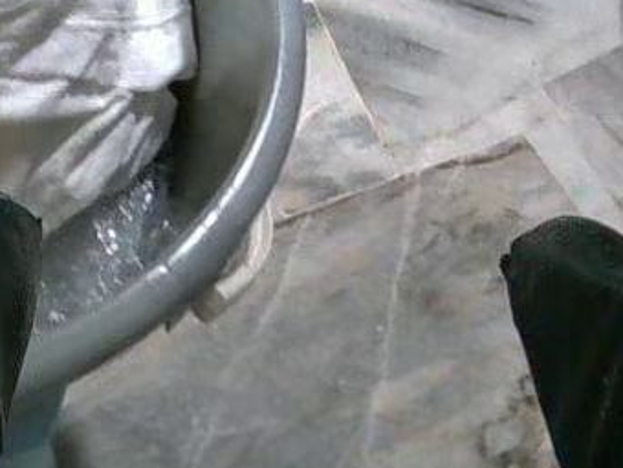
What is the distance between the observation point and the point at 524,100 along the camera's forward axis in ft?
3.847

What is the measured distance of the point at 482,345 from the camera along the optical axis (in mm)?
978

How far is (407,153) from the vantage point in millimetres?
1050

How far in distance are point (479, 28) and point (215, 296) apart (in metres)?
1.050

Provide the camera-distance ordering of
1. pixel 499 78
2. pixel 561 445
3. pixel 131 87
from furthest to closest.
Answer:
pixel 499 78, pixel 131 87, pixel 561 445

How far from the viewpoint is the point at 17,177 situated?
0.288 metres

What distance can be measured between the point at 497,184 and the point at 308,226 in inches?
12.04

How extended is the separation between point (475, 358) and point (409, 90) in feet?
1.280

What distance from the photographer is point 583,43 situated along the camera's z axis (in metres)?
1.273

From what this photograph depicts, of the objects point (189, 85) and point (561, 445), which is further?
point (189, 85)

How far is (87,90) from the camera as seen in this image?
304 millimetres

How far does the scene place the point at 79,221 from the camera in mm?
330

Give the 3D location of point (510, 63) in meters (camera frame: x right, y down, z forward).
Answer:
(0.301, -0.262, 1.190)

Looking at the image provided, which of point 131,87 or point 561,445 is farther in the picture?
point 131,87

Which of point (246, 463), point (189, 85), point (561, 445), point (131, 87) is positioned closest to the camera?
point (561, 445)

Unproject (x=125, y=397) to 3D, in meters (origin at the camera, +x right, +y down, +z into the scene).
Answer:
(-0.201, 0.176, 0.777)

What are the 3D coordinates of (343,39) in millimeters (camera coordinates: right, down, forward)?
(43, -280, 1084)

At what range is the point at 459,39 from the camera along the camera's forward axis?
116.8 cm

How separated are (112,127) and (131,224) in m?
0.052

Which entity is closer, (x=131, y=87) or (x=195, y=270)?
(x=195, y=270)

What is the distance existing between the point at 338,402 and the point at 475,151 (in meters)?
0.435

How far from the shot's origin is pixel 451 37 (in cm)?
116.5

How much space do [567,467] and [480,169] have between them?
40.19 inches
